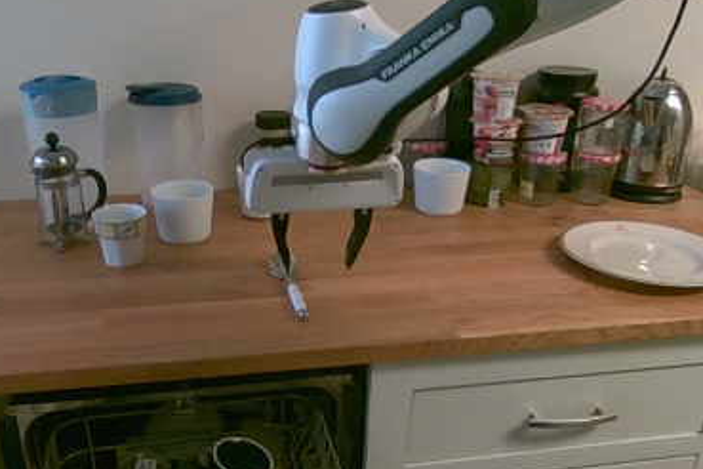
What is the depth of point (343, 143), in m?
0.761
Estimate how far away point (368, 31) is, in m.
0.821
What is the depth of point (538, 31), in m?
0.662
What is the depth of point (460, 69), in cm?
68.2
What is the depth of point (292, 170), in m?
0.935
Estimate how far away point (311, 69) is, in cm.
84.9
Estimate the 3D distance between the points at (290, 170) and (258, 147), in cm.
4.8
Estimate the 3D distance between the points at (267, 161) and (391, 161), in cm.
15.2
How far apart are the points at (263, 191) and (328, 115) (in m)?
0.209
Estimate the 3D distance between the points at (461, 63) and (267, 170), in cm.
31.4
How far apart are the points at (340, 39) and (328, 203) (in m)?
0.217
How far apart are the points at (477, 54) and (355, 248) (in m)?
0.395
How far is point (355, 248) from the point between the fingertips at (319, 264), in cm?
5.5
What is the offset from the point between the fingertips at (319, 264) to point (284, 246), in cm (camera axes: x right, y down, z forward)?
-4.7, -2.2, -3.7
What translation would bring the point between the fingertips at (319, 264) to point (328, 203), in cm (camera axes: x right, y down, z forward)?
0.8, -7.6, -7.6
